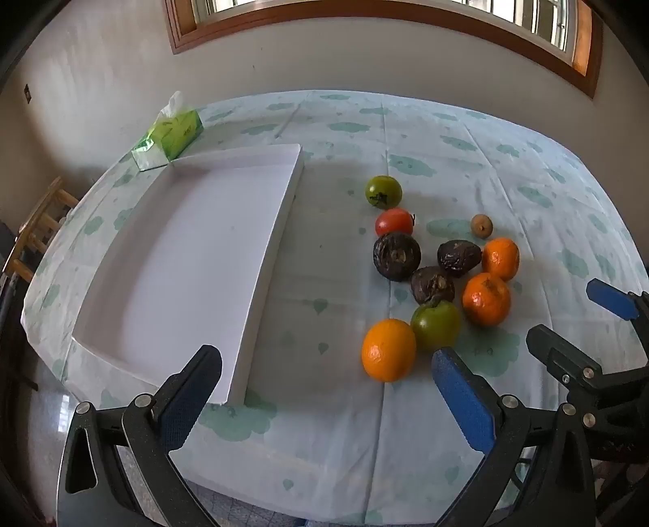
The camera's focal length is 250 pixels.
[INFO] estimated 3D distance, the point at (384, 78) to the point at (487, 163): 0.518 metres
[INFO] closer to viewer the point at (487, 163) vs the point at (384, 78): The point at (487, 163)
[INFO] the point at (358, 67) ↔ the point at (362, 406) distance: 0.834 metres
[INFO] dist the point at (518, 228) to the point at (321, 245): 0.233 metres
[INFO] sensor-to-point at (518, 228) distance: 0.227 metres
[INFO] farther object (the point at (362, 406) | the point at (321, 245)): The point at (321, 245)
